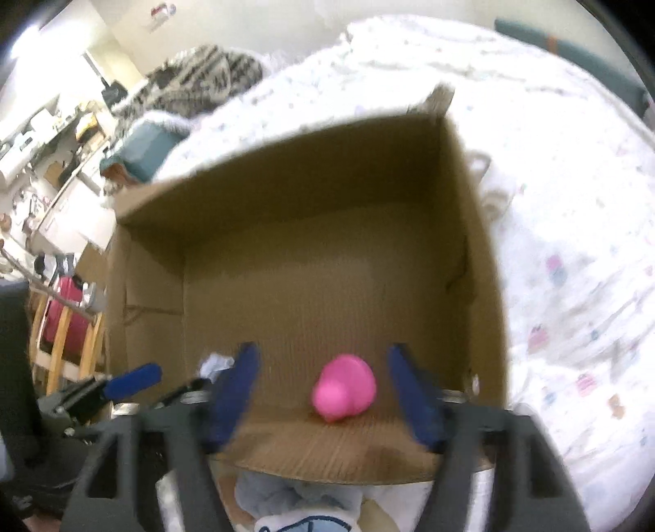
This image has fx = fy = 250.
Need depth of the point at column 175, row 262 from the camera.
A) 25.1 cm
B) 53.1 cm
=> A)
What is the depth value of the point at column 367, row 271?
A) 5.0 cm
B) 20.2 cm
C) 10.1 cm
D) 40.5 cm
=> B)
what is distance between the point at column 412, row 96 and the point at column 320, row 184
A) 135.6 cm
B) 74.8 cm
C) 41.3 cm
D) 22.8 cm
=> C)
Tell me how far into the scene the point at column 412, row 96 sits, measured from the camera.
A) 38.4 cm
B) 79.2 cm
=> A)
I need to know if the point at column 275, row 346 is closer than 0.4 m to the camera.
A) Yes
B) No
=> A)
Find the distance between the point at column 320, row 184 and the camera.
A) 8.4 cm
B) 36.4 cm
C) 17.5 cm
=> C)
